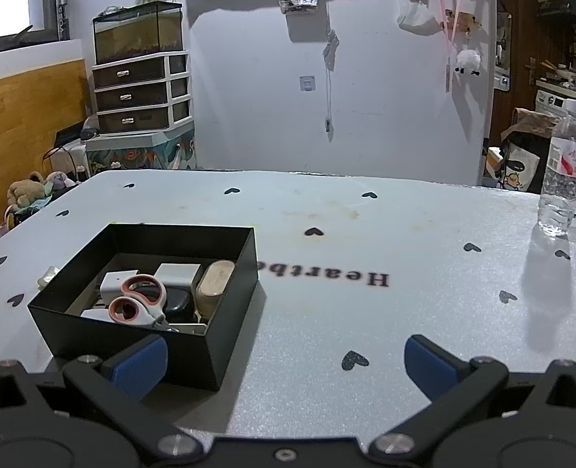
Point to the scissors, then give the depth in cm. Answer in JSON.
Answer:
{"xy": [139, 304], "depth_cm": 34.4}

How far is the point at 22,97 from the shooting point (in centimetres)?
110.1

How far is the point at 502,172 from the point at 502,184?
4.7 cm

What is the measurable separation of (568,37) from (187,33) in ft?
10.787

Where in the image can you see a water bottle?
(563, 180)

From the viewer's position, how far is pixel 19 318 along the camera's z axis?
375 millimetres

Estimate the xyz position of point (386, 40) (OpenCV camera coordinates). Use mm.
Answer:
(342, -682, 1145)

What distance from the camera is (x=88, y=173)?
1.286m

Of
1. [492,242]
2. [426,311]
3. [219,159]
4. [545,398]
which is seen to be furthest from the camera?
[219,159]

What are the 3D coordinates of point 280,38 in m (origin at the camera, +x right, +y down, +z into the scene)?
(-0.028, -0.718, 1.226)

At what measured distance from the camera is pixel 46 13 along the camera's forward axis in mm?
1213

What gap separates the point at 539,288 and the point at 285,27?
119.7 centimetres

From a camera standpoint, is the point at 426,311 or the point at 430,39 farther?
the point at 430,39

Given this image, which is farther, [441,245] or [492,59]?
[492,59]

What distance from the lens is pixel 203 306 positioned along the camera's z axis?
0.359 m

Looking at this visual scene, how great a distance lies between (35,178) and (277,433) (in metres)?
1.364

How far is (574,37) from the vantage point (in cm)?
224.8

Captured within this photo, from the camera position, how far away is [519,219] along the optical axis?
0.564 metres

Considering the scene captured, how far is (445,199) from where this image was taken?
25.27 inches
